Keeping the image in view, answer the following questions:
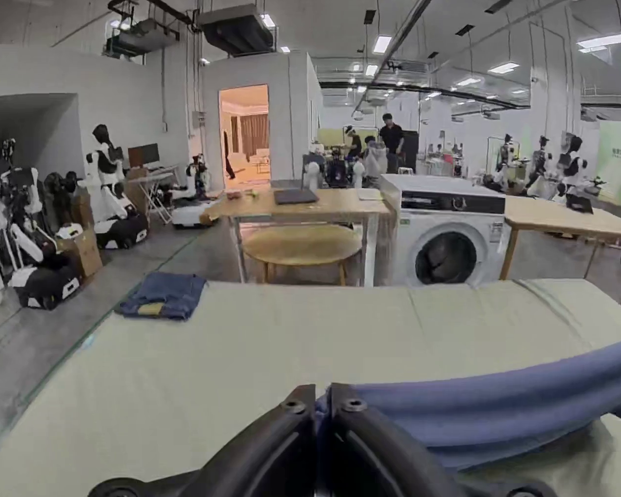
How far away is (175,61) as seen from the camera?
450.4 centimetres

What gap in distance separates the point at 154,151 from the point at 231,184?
2058mm

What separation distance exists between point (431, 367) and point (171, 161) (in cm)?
602.5

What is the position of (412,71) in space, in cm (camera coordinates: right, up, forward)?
(285.4, 510.8, 669.2)

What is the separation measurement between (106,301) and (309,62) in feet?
19.821

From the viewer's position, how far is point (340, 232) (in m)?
1.941

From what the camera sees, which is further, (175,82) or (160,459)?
(175,82)

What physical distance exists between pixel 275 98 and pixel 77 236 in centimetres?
475.8

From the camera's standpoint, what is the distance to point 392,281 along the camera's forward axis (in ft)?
4.588

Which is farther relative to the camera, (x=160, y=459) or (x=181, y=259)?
(x=181, y=259)

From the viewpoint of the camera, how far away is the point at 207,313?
0.797m

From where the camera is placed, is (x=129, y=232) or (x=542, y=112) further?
(x=542, y=112)

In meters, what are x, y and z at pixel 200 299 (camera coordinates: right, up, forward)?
(-0.365, -0.167, 0.870)

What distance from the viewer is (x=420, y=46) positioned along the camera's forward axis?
260.84 inches

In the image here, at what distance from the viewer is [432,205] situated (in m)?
1.218

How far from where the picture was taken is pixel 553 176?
11.575 ft

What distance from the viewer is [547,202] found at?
5.622 ft

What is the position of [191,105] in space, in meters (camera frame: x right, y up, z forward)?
(-2.475, 2.990, 5.039)

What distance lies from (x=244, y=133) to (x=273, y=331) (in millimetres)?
6291

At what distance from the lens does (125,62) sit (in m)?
3.785

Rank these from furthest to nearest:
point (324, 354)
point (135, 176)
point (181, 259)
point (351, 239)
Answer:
point (135, 176), point (181, 259), point (351, 239), point (324, 354)

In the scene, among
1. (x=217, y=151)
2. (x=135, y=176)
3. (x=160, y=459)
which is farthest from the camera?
(x=217, y=151)

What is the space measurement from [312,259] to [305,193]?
0.392 meters
